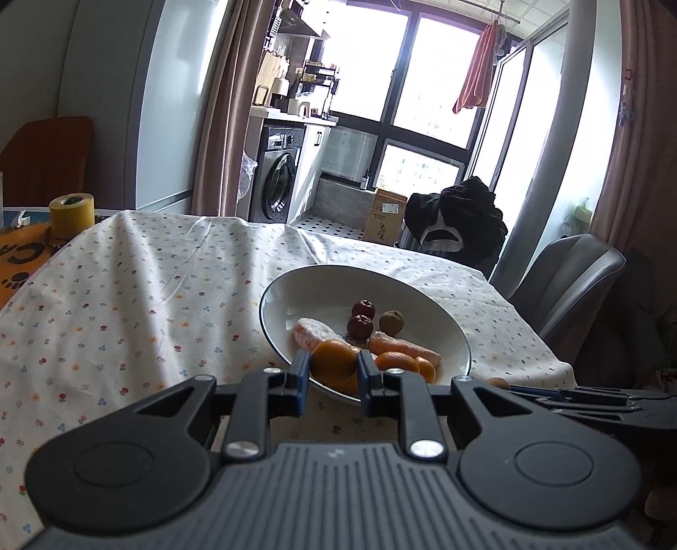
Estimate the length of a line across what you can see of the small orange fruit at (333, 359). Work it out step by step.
True size ≈ 2.2 cm
Endpoints: (333, 340), (333, 386)
Size in the image = 386 - 340 = 46 px
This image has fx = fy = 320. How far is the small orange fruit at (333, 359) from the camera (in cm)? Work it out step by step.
Distance from the camera = focal length · true size / size in the image = 320 · 2.2 / 46 = 15.3 cm
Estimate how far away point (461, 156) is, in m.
2.458
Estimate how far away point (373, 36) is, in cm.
219.2
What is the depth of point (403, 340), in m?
0.326
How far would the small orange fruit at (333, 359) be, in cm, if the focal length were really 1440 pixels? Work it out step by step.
Distance from the camera = focal length · true size / size in the image = 1440 · 2.2 / 46 = 68.9 cm
